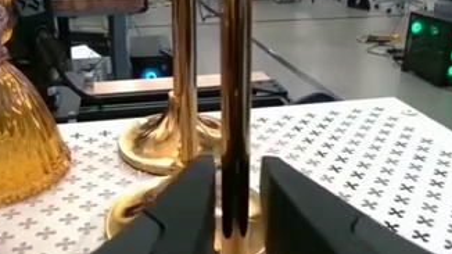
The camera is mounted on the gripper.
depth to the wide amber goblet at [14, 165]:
0.200 m
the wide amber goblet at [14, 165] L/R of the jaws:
left
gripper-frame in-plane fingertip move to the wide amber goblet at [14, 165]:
left 0.093 m; down 0.043 m
